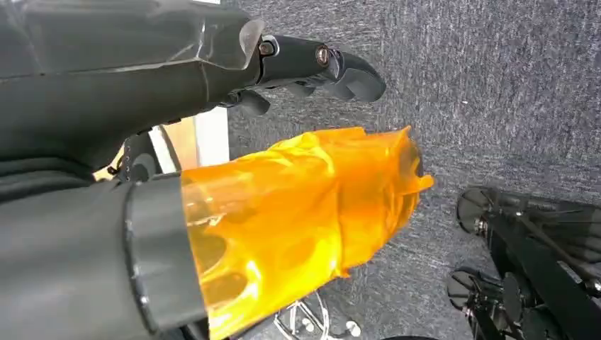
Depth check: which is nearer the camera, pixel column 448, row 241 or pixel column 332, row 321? pixel column 448, row 241
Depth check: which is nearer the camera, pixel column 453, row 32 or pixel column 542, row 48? pixel column 542, row 48
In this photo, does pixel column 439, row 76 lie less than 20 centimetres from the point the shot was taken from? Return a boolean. false
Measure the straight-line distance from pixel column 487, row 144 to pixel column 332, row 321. around 62.6 centimetres
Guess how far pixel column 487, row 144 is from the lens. around 52.5 centimetres
